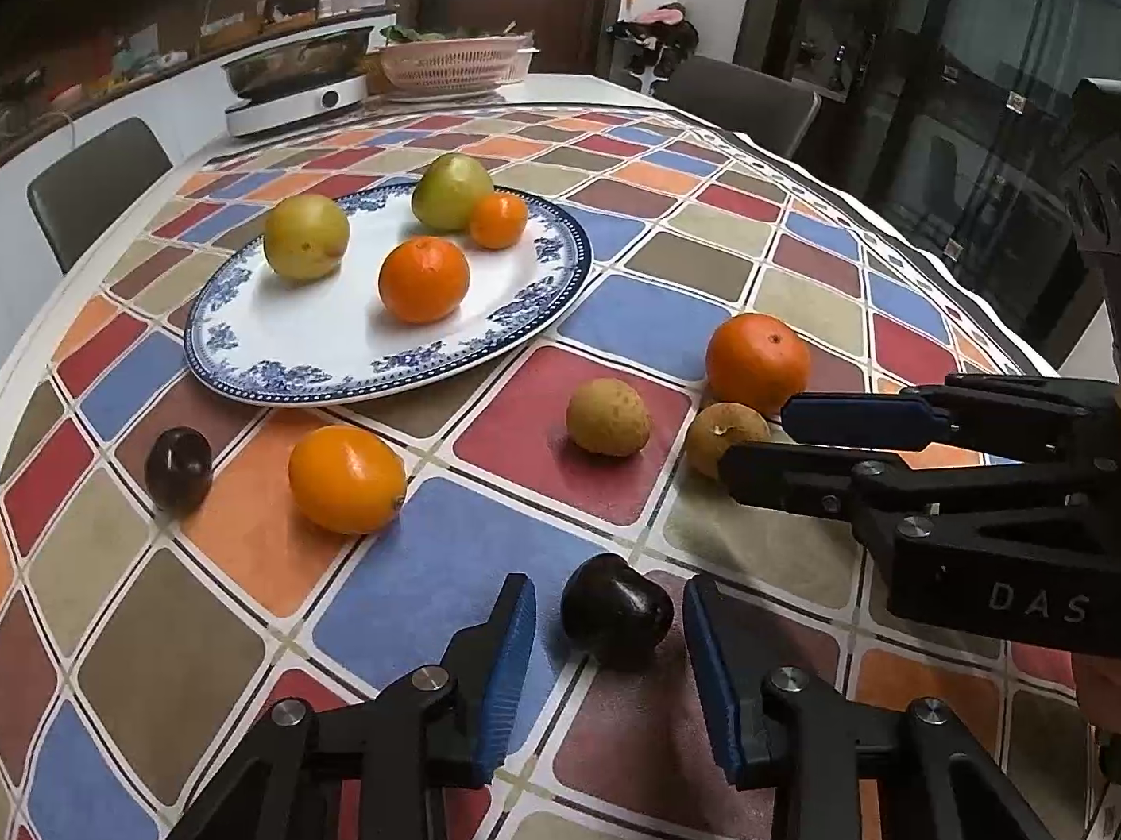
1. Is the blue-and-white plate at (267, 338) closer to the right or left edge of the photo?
Left
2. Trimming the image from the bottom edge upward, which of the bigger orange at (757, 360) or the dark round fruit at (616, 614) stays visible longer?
The bigger orange
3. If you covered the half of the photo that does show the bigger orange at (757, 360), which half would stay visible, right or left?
Left
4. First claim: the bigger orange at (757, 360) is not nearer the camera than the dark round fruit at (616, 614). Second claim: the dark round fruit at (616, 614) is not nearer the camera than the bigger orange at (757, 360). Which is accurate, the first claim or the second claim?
The first claim
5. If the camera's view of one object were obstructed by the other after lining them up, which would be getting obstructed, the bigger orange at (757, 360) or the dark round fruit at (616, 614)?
The bigger orange
